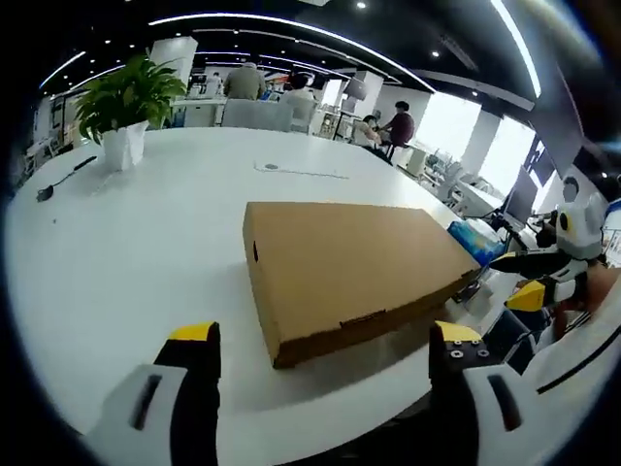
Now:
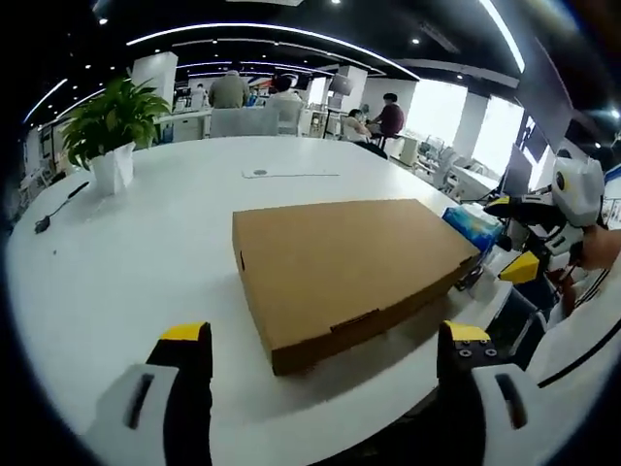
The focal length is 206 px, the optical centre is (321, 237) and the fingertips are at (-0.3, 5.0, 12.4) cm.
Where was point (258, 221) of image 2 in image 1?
[273, 214]
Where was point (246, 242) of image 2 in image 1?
[260, 233]
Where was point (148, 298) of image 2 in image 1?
[151, 282]
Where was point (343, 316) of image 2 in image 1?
[351, 314]
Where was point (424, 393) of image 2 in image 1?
[416, 397]
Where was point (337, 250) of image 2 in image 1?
[349, 250]
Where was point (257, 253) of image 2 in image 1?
[271, 245]
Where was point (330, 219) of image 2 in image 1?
[344, 219]
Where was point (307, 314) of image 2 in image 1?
[316, 310]
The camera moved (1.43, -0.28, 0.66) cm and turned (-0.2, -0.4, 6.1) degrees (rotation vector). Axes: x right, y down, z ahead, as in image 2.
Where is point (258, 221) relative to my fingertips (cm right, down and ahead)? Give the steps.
Match in image 1: (273, 214)
Lens distortion: too large to triangulate
Depth by eye ≈ 19.9 cm
Right of the camera = (x - centre x) × depth / focal length = (258 - 321) × 19.9 / 206 = -6.1 cm
Down from the camera = (y - centre y) × depth / focal length = (221 - 237) × 19.9 / 206 = -1.5 cm
Offset = (right, down, depth) - fingertips = (-6.1, -1.5, 19.9) - (-0.3, 5.0, 12.4) = (-5.8, -6.5, 7.5) cm
Would closing now pinch that exact spot? no
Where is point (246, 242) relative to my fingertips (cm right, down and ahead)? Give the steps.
Match in image 1: (260, 233)
Lens distortion: too large to triangulate
Depth by eye ≈ 17.3 cm
Right of the camera ≈ -6.5 cm
Down from the camera ≈ 0.4 cm
Offset = (right, down, depth) - fingertips = (-6.5, 0.4, 17.3) - (-0.3, 5.0, 12.4) = (-6.2, -4.6, 4.9) cm
Would closing now pinch that exact spot? no
